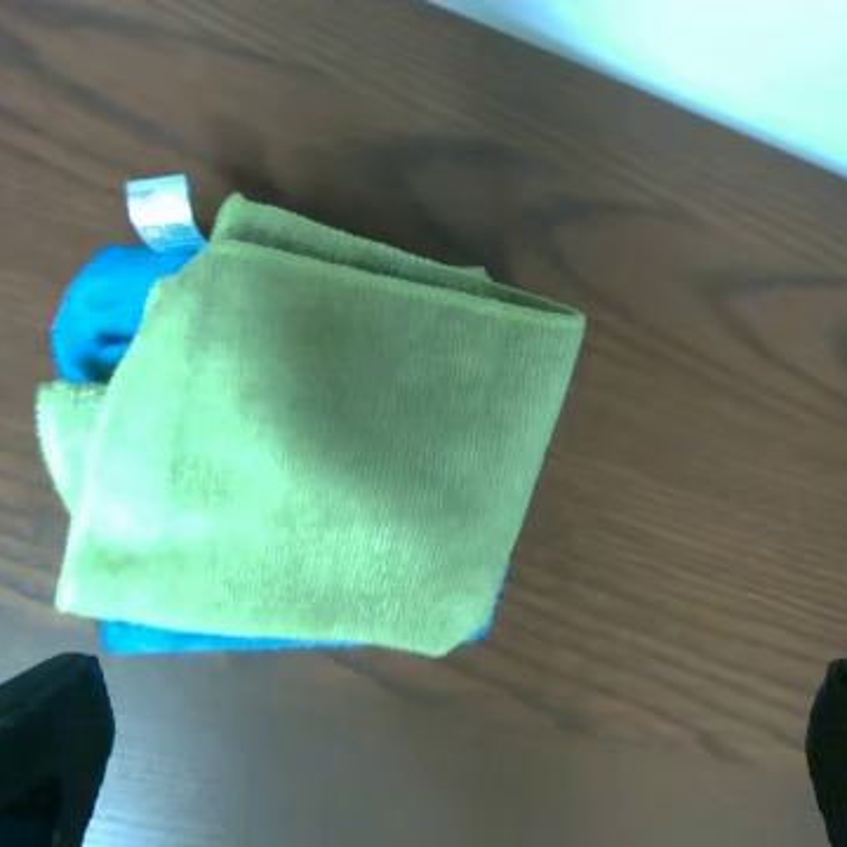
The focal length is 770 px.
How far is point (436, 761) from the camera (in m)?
0.363
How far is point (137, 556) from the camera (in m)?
0.243
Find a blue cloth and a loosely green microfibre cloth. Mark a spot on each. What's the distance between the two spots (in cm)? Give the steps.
Blue cloth: at (109, 290), depth: about 26.4 cm
Loosely green microfibre cloth: at (297, 457), depth: about 24.1 cm
Offset across the image: about 9.0 cm
Depth offset = 26.4 - 24.1 = 2.3 cm
Straight-line distance = sqrt(offset across the image^2 + depth offset^2) = sqrt(9.0^2 + 2.3^2) = 9.3 cm
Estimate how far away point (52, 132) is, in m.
0.350
